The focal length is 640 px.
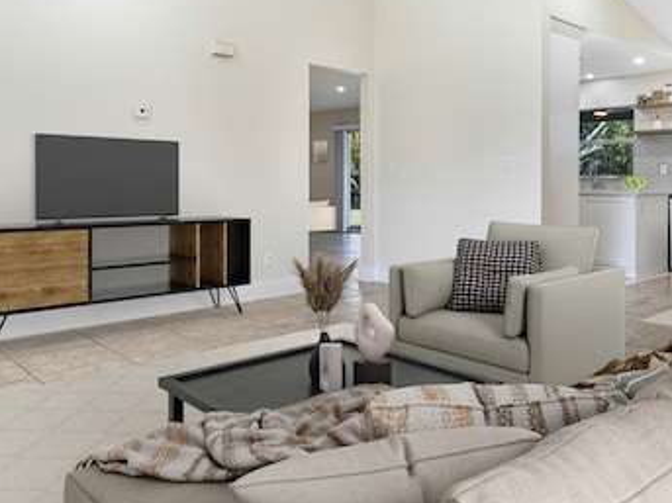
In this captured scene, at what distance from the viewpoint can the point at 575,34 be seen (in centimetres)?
545

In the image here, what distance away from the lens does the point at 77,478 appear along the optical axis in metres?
1.42

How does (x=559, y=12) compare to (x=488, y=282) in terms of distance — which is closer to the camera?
(x=488, y=282)

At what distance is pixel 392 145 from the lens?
20.5 feet

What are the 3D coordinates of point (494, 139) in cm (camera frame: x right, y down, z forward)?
(135, -95, 532)

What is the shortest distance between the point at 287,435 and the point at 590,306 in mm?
2072

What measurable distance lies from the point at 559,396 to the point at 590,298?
6.90 ft

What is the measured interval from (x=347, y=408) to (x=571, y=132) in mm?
4760

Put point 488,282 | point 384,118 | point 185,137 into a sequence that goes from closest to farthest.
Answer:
point 488,282 < point 185,137 < point 384,118

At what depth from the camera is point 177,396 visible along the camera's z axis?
2.18 metres

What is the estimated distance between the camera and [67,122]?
4.50m

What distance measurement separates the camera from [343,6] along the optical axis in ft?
19.5

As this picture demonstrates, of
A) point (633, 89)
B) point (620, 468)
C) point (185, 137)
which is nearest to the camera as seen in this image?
point (620, 468)

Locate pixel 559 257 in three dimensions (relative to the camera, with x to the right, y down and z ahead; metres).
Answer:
(1.16, 0.03, 3.28)

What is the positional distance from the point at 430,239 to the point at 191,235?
222cm

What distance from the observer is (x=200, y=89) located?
5107 millimetres

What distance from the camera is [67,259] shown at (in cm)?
417

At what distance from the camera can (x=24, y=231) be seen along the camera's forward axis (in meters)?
4.00

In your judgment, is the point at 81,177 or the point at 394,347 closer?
the point at 394,347

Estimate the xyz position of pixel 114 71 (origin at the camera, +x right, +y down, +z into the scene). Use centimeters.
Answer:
(-159, -131, 468)

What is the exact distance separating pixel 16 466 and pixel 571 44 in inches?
201

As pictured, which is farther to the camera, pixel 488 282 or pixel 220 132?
pixel 220 132

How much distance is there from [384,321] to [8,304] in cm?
275
